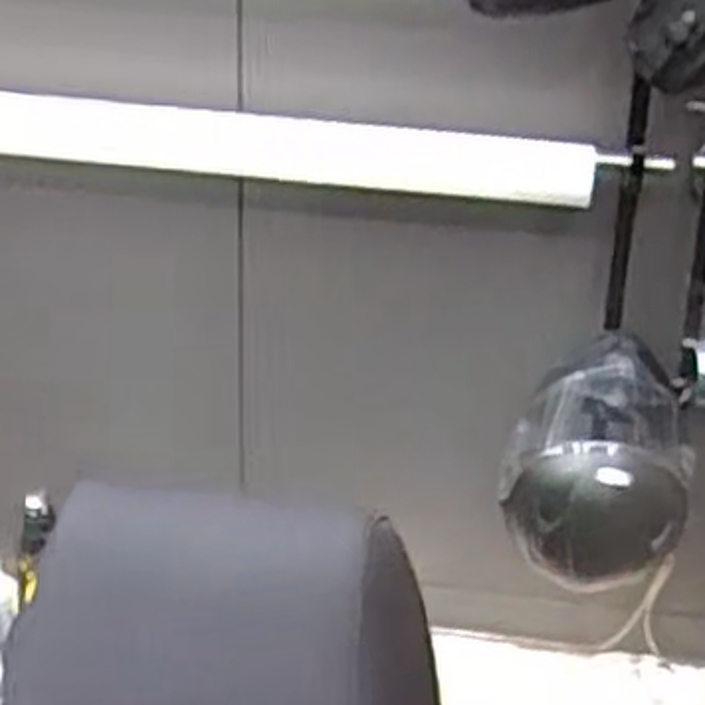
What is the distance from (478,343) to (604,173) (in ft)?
1.51

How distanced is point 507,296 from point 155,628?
1418 millimetres

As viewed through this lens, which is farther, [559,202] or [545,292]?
[545,292]

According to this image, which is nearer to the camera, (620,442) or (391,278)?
(620,442)

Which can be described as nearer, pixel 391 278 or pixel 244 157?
pixel 244 157

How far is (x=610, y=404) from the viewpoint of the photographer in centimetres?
169.0

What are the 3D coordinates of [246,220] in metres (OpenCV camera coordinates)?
(-0.154, -0.194, 1.885)

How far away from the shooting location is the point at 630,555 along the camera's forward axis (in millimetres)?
1642

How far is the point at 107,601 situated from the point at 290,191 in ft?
4.06

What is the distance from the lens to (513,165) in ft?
5.49

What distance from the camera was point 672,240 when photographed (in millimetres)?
1926

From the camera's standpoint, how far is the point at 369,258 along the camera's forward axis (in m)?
1.91

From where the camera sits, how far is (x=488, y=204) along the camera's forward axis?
69.32 inches

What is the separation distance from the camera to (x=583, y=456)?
1.66 metres

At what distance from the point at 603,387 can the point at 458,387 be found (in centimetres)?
48.8

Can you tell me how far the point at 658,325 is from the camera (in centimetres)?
204.4

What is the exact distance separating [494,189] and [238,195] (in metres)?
0.36

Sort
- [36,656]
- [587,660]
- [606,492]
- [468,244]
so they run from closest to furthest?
[36,656]
[606,492]
[468,244]
[587,660]

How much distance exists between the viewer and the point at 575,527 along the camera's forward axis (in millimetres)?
1651

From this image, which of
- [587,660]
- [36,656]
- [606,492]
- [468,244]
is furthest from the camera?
[587,660]

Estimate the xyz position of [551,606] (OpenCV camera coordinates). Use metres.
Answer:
(0.332, 0.424, 2.095)

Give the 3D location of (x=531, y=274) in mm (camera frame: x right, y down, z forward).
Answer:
(271, -118, 1904)

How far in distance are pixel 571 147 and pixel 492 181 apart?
0.13 meters
